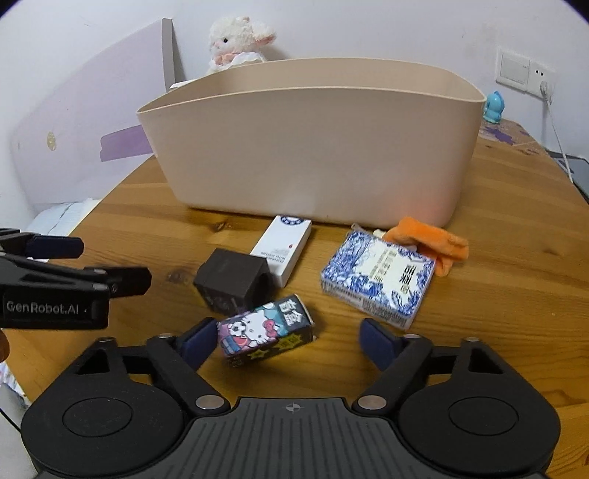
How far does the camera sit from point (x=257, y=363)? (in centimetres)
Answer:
15.6
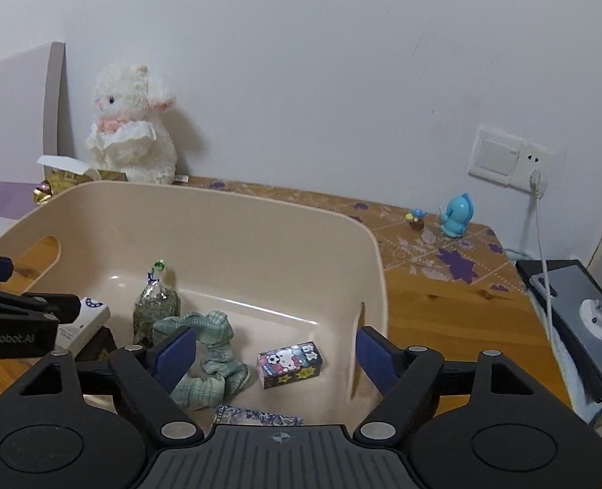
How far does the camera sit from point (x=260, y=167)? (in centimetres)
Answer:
58.4
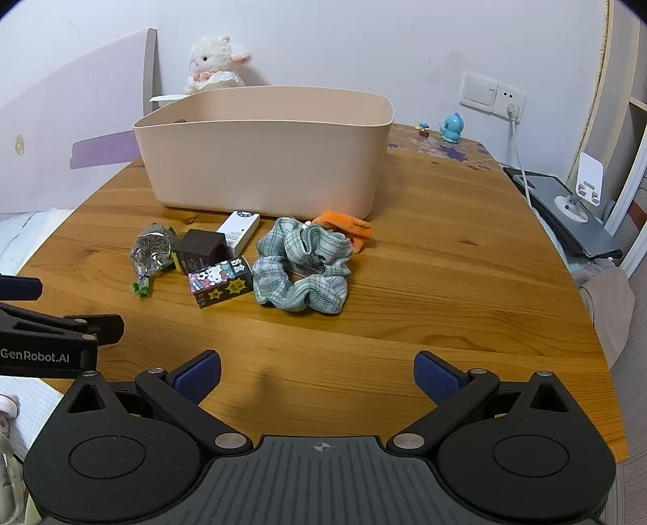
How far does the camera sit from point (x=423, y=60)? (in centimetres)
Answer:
52.7
